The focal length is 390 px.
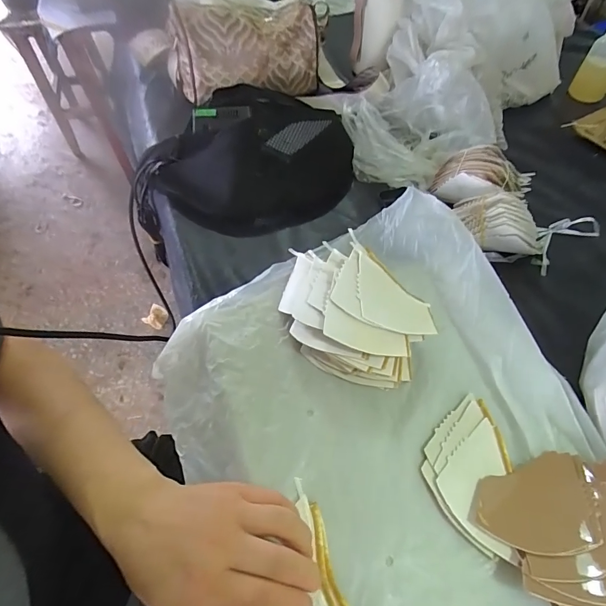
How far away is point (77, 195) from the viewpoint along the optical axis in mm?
1652

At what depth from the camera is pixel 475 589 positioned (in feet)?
0.855

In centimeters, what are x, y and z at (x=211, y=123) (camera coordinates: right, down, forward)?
(-11.4, -23.4, 52.6)

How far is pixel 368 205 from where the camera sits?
0.524 metres

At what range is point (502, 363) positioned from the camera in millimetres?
353

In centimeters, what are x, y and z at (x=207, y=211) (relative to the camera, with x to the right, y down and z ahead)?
(-11.7, -11.8, 51.8)

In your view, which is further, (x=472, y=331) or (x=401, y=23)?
(x=401, y=23)

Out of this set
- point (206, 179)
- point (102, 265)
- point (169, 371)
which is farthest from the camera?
point (102, 265)

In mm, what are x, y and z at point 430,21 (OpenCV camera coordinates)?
(219, -475, 635)

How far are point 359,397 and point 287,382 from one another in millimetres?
67

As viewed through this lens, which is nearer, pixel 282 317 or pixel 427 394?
pixel 427 394

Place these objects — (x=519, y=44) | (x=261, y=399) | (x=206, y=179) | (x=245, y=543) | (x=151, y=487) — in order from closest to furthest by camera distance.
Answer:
(x=245, y=543)
(x=151, y=487)
(x=261, y=399)
(x=206, y=179)
(x=519, y=44)

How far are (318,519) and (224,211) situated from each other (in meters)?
0.378

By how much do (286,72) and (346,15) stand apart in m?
0.406

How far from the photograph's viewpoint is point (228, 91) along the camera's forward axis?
619 mm

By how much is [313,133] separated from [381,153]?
0.322 feet

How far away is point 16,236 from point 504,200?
5.582ft

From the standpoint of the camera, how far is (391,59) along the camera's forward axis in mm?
665

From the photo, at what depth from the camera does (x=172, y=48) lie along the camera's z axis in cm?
64.4

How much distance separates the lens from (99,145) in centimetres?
180.5

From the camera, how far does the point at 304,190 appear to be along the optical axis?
1.728 feet

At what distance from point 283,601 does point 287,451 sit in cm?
10.5

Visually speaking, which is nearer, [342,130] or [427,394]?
[427,394]
